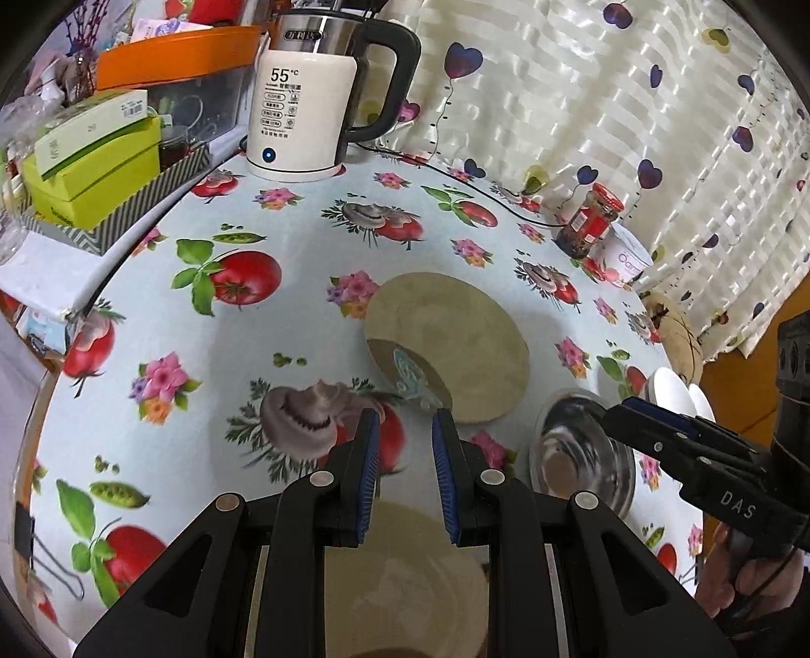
Question: If the camera pans steadily, which direction, left or right, keeps the striped tray at (x=198, y=163) in view the longest?
Answer: left

Question: Does the part of the striped tray at (x=198, y=163) fall inside the right half of the frame?
Answer: no

